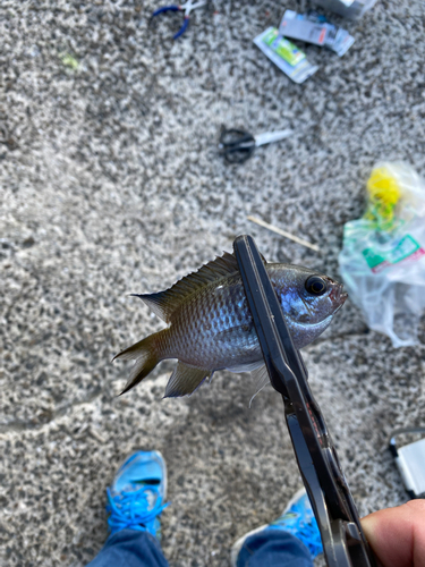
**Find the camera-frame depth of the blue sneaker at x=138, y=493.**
approximately 86.2 centimeters

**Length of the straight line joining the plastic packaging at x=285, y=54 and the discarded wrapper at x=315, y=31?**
approximately 8.4 centimeters

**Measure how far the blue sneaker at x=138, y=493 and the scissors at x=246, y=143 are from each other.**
approximately 76.3 centimeters

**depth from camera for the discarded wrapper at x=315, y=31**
approximately 99.0 centimeters

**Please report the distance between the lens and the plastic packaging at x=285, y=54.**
approximately 99.3 centimeters

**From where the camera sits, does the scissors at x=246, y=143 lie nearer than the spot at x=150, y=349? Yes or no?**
no

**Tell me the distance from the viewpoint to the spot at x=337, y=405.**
approximately 99.1 centimeters

